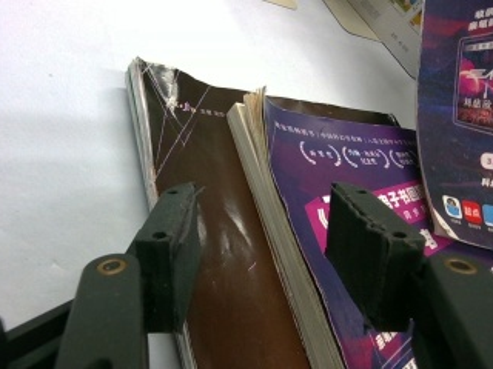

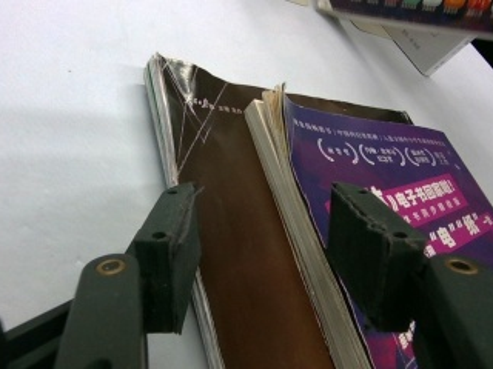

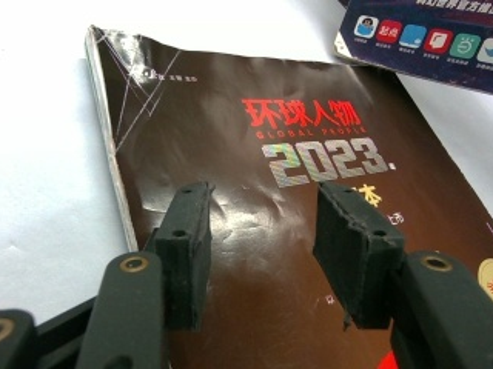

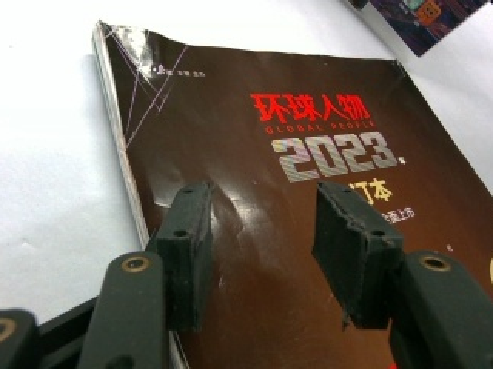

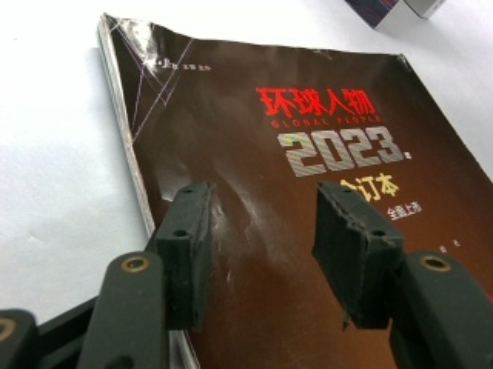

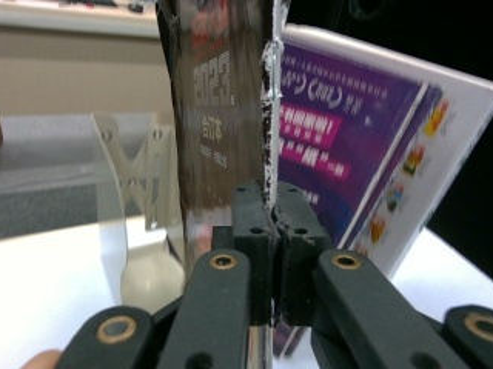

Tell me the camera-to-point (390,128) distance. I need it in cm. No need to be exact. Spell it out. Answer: twenty-three centimetres
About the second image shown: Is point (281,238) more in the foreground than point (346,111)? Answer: yes
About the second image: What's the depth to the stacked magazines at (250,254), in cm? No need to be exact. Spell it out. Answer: thirteen centimetres
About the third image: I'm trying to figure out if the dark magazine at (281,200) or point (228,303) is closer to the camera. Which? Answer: point (228,303)
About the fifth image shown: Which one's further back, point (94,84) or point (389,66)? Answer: point (389,66)
